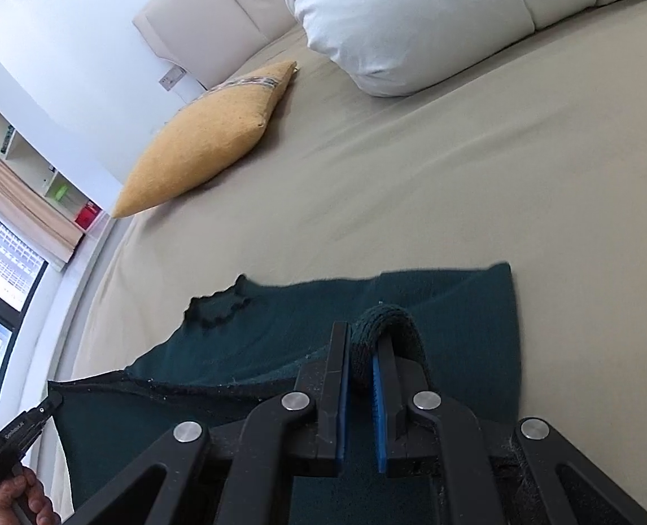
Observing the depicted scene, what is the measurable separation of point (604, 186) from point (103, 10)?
2.482 meters

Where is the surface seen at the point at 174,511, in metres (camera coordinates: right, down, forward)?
(-0.028, 0.046, 0.047)

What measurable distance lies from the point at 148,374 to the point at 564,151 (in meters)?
0.544

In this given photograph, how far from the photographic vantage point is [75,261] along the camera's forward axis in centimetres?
200.6

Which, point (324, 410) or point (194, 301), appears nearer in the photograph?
point (324, 410)

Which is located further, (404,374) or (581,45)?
(581,45)

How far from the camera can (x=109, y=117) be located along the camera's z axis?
6.355 ft

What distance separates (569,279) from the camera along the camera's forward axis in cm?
18.4

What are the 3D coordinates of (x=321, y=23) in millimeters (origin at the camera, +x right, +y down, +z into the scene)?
(-9, -294, 357)

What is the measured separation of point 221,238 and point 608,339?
1.598ft

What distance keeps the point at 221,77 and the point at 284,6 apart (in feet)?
1.799

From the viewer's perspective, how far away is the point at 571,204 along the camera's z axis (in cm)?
20.7

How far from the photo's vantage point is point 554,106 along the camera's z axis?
25.7 cm

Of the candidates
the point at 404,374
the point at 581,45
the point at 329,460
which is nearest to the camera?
the point at 329,460

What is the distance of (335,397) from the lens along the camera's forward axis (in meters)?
0.082

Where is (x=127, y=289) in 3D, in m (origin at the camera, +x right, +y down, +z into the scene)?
(-0.426, 0.062, 0.666)

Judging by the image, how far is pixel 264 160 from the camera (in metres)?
0.576

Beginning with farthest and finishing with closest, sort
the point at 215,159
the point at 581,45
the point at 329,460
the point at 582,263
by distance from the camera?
the point at 215,159 > the point at 581,45 > the point at 582,263 > the point at 329,460

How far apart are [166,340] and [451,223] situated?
0.393 meters

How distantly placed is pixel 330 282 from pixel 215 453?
9.83 inches

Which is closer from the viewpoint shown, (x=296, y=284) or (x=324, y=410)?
(x=324, y=410)

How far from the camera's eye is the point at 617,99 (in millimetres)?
210

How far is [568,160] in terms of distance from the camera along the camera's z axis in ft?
0.735
